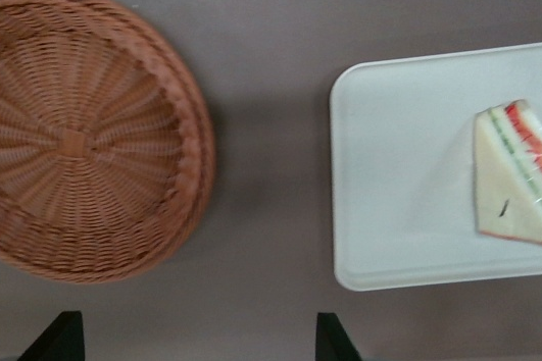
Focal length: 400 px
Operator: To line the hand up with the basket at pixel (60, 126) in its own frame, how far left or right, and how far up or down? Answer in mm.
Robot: left by 165 mm / up by 77 mm
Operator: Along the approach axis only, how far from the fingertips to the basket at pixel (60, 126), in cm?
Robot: 26.5 cm
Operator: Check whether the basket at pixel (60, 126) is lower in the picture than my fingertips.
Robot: no
